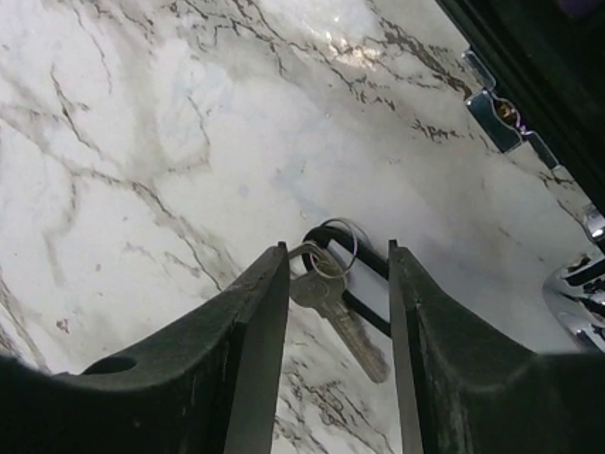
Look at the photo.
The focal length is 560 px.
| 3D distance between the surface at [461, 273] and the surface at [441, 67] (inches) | 2.3 |
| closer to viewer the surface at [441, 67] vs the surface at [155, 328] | surface at [441, 67] |
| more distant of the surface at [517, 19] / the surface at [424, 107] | surface at [424, 107] |
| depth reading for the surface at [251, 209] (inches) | 7.2 |
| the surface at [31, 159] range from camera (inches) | 8.8 |
